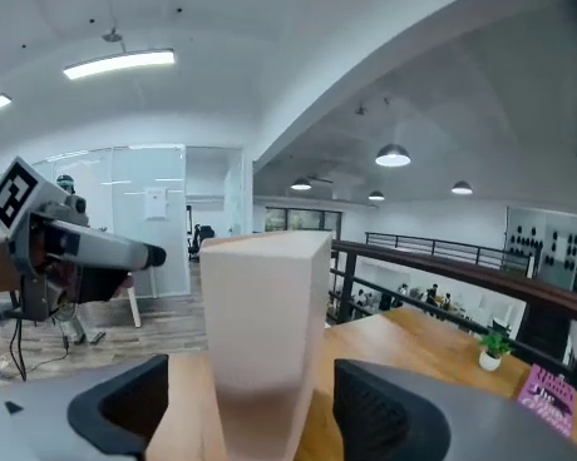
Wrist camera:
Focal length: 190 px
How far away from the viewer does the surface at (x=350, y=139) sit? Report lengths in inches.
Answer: The depth is 180.4 inches.
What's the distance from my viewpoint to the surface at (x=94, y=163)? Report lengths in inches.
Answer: Looks like 74.0 inches.
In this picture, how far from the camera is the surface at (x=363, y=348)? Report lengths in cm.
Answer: Maybe 46.2 centimeters.
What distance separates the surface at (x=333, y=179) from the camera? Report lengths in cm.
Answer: Approximately 562.7 centimeters.
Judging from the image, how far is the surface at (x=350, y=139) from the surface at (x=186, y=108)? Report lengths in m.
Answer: I get 3.681 meters.
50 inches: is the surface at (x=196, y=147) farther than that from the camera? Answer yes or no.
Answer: Yes.
